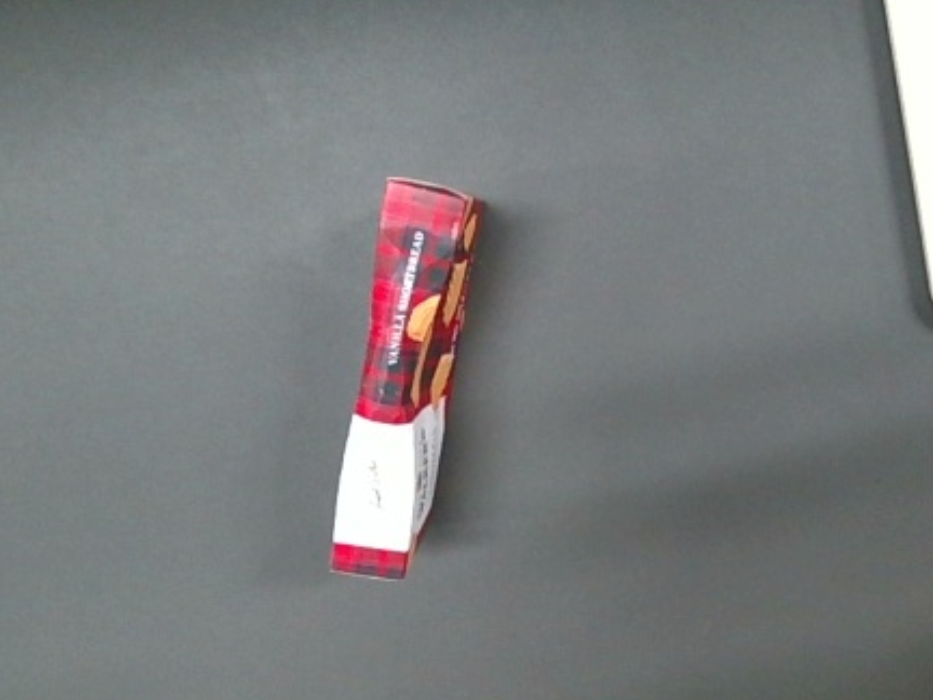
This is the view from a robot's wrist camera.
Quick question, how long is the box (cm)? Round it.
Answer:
23
